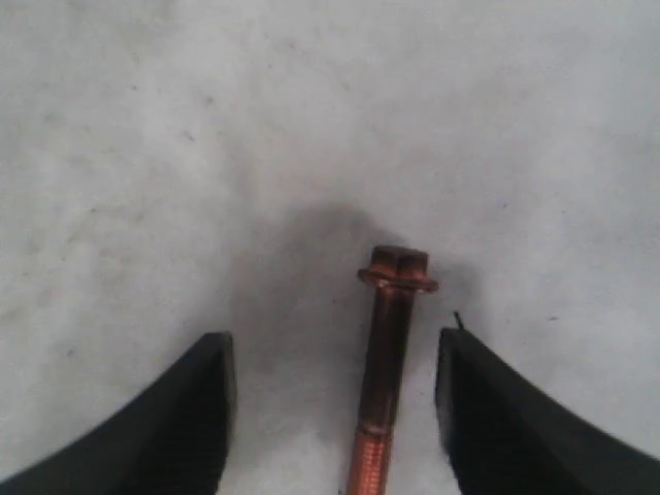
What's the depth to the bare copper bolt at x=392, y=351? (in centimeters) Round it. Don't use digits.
thirteen centimetres
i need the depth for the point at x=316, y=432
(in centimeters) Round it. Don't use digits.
fourteen centimetres
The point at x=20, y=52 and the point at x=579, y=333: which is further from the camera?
the point at x=579, y=333
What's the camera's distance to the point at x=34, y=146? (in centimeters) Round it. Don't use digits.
thirteen centimetres
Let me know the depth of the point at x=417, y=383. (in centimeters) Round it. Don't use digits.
fourteen centimetres
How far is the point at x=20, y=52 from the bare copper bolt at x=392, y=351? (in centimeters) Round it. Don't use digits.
twelve centimetres
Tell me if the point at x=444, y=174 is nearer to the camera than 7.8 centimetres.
no
